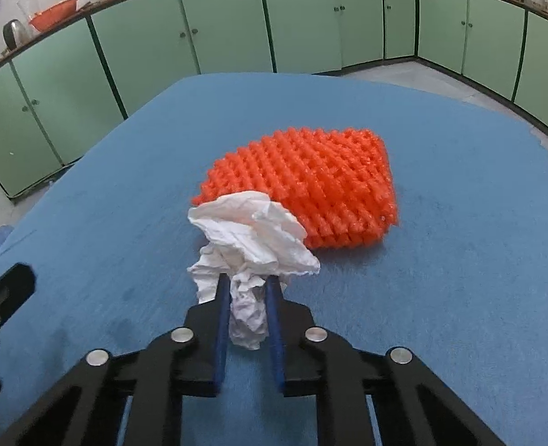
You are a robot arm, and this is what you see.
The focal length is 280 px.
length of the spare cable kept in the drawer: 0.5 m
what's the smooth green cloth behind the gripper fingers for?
the cloth-like thing there is actually bright orange-red and bumpy, not smooth and green, and the photo doesn't show what it's for.
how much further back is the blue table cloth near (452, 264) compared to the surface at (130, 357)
0.078 m
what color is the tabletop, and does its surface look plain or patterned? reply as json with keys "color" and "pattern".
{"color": "blue", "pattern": "plain"}
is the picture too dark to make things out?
no, it's lit well enough to see everything on the table clearly.
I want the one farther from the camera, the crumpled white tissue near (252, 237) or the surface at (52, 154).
the surface at (52, 154)
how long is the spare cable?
the spare cable is 0.5 m long.
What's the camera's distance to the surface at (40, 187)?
1.164 m
